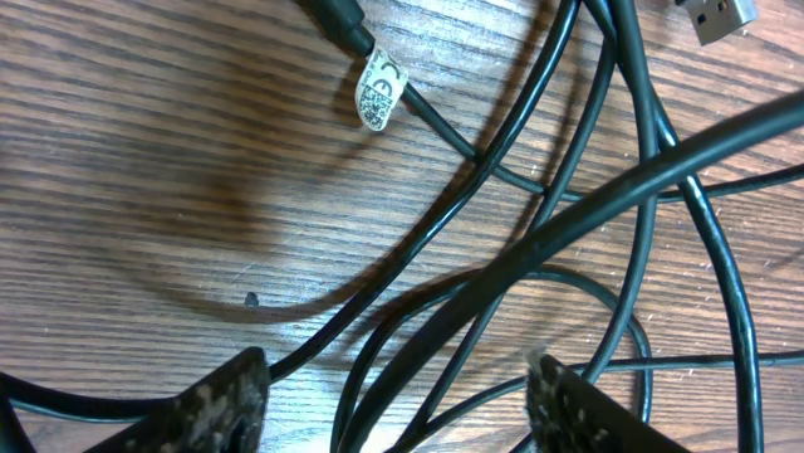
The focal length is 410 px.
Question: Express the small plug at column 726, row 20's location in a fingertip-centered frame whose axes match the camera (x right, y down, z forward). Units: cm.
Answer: (8.2, -8.5, 0.6)

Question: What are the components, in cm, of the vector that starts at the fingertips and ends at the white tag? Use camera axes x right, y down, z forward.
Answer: (-0.3, -6.7, -0.3)

